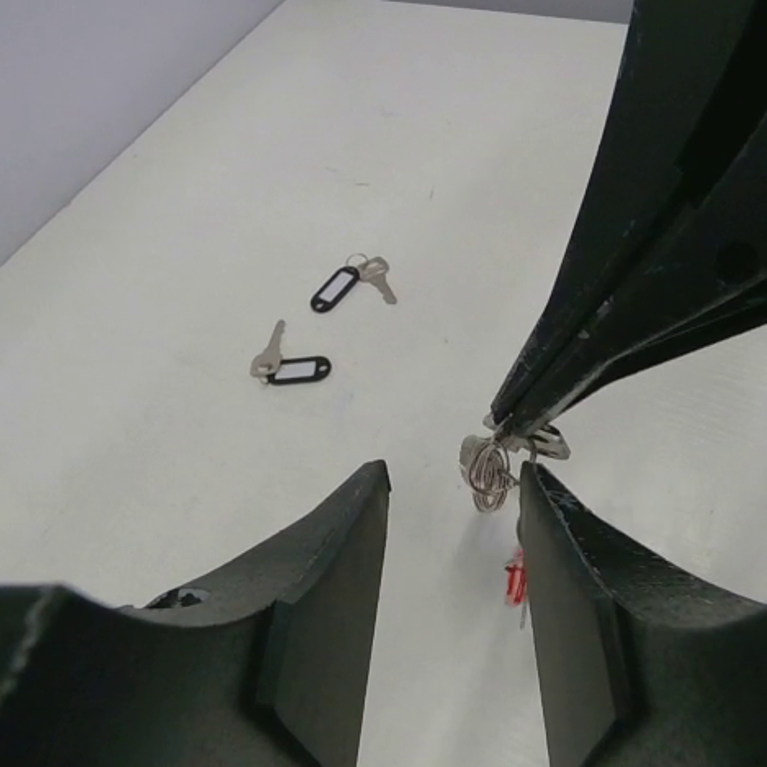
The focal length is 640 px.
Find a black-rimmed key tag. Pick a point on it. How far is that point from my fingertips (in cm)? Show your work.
Where the fingertips would meet: at (450, 476), depth: about 14.9 cm
Black-rimmed key tag: at (303, 368), depth: about 46.2 cm
Forward = object depth - fingertip depth = 46.2 - 14.9 = 31.3 cm
Right of the fingertips: about -11.0 cm
Down from the fingertips: about -4.2 cm
Total distance = sqrt(forward^2 + right^2 + down^2) = sqrt(31.3^2 + (-11.0)^2 + (-4.2)^2) = 33.4 cm
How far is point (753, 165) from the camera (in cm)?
10.2
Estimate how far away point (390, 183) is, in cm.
56.2
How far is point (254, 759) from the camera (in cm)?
6.3
